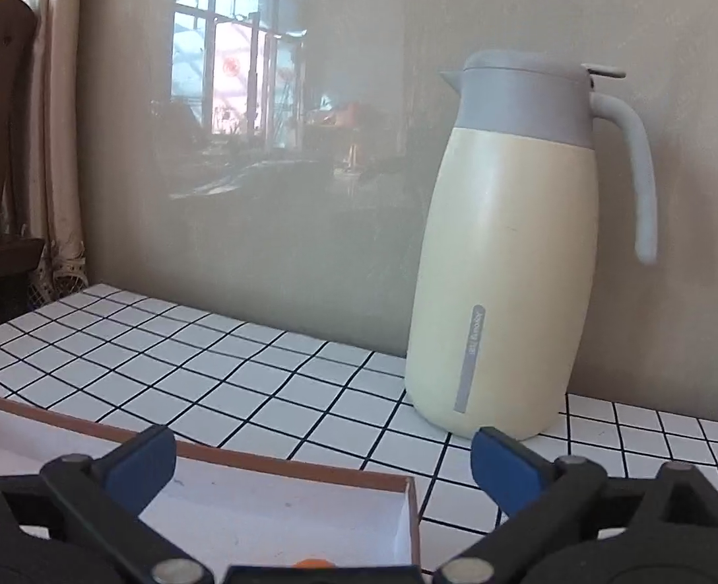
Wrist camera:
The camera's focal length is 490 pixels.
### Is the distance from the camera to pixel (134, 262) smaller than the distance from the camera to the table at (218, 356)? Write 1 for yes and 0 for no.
0

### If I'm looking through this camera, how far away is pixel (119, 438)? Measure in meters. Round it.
It's about 0.25 m away.

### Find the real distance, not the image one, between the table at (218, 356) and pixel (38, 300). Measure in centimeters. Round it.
approx 37 cm

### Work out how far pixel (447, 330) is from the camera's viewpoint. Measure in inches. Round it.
Around 13 in.

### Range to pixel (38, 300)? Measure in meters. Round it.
It's roughly 0.61 m from the lens.

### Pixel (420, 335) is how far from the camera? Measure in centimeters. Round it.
Looks like 37 cm.

